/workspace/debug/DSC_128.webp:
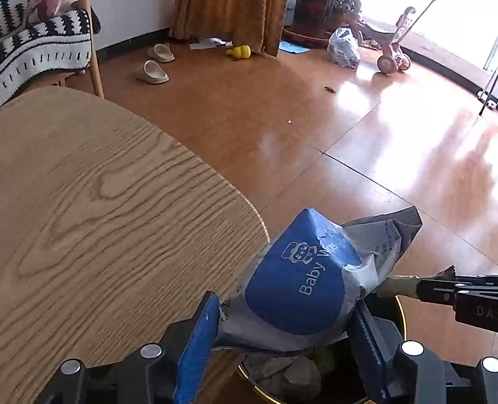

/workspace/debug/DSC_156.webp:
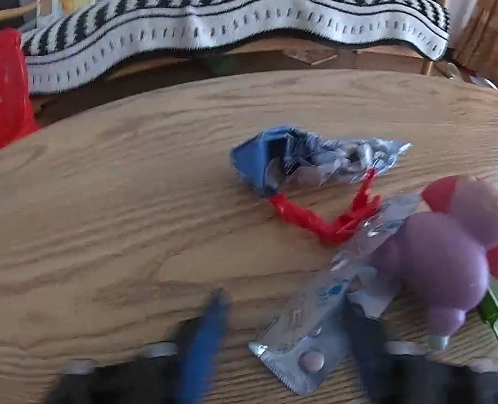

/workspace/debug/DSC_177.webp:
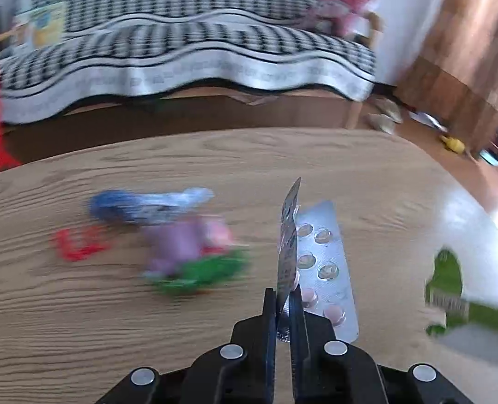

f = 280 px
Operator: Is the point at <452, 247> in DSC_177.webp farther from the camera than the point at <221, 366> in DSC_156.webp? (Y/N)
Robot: Y
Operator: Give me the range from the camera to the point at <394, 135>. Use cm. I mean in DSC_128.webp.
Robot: 116.7 centimeters
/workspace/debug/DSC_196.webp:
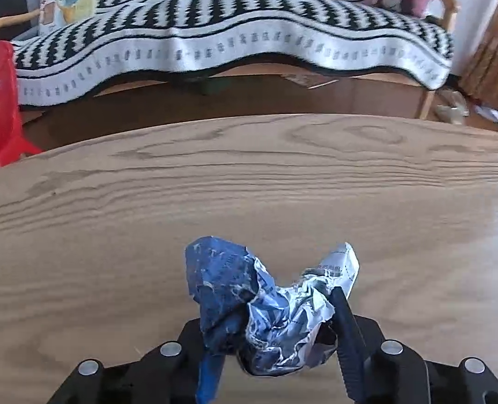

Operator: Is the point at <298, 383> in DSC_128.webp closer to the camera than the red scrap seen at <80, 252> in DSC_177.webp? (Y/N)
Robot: N
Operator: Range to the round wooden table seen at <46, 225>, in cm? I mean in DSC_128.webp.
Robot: 17.7 centimeters
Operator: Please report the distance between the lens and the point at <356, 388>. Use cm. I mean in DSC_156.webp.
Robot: 9.9 centimeters
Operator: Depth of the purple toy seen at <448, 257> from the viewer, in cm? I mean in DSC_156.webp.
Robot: 9.4 centimeters
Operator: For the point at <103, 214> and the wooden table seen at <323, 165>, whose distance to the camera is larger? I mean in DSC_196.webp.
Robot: The wooden table seen at <323, 165>
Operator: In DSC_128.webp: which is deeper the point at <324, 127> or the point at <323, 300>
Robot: The point at <324, 127>
